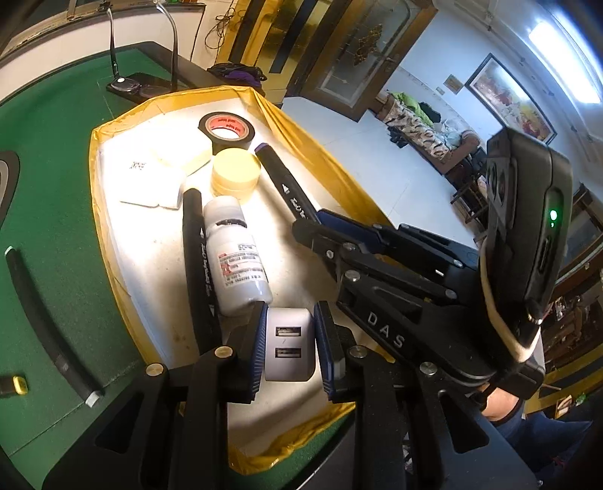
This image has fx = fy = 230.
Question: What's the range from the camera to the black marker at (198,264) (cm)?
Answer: The depth is 14.1 cm.

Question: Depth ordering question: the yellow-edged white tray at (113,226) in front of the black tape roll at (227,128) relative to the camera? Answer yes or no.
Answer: Yes.

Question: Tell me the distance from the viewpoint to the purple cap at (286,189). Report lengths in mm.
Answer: Approximately 168 mm.

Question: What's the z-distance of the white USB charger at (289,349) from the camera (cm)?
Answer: About 10.4 cm from the camera.

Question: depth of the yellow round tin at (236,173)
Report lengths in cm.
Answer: I'd estimate 17.0 cm.

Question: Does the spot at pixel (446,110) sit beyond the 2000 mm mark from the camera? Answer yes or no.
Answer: Yes.

